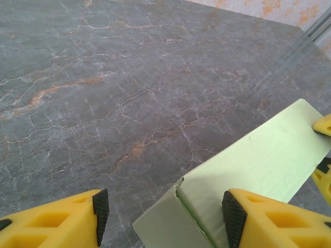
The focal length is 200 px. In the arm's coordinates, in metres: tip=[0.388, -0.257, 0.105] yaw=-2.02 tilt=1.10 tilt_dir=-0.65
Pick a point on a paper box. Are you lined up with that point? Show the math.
Paper box: pixel (248, 165)
Spot straight below the gripper: (154, 208)
Offset right in the picture ~ 0.046 m
Offset up in the picture ~ 0.020 m
Picture right, in the arm's axes = (cos(yaw), sin(yaw)) = (cos(-2.02), sin(-2.02)) = (-0.434, -0.901)
Picture up, in the arm's axes = (-sin(yaw), cos(yaw)) = (0.901, -0.434)
Move = offset right * picture right + offset up * picture up = 0.046 * (-0.434, -0.901) + 0.020 * (0.901, -0.434) = (-0.002, -0.050) m
Target = tip + move = (0.388, -0.257) + (-0.002, -0.050) = (0.386, -0.307) m
Distance to move = sqrt((-0.002)**2 + (-0.050)**2) = 0.050 m
Lined up (within 0.02 m)? 0.050 >= 0.02, so no
